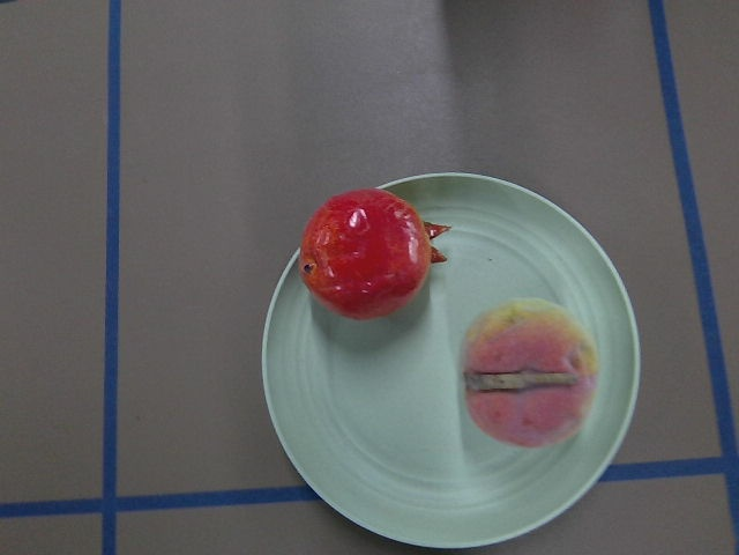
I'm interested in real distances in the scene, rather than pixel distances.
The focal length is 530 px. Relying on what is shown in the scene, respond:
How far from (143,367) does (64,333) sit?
2.67 inches

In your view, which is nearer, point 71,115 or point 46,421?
point 46,421

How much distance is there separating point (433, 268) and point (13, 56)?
15.04 inches

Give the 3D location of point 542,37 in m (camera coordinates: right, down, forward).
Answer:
(0.123, -0.170, 0.380)

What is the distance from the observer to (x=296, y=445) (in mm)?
332

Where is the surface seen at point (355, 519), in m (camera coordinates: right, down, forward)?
(-0.009, 0.144, 0.314)

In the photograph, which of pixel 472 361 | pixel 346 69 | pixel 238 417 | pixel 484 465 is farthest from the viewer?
pixel 346 69

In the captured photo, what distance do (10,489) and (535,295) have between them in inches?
15.24

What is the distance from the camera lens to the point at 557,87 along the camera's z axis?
373mm

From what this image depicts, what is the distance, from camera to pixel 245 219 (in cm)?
38.5

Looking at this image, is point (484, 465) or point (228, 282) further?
point (228, 282)

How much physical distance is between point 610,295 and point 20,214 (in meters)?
0.43

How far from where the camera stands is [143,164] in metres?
0.40

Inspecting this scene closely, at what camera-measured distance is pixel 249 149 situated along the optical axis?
0.39 meters

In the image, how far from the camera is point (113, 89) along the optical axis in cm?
41.5

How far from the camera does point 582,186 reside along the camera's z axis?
36.0cm

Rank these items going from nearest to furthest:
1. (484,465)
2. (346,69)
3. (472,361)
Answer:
(472,361) < (484,465) < (346,69)

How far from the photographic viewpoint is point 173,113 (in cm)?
40.5

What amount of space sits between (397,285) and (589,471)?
0.514ft

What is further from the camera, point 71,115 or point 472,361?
point 71,115

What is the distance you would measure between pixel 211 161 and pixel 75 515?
0.27m

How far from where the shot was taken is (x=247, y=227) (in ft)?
1.26

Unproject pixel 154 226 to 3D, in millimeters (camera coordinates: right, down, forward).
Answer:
(-159, -37, 393)
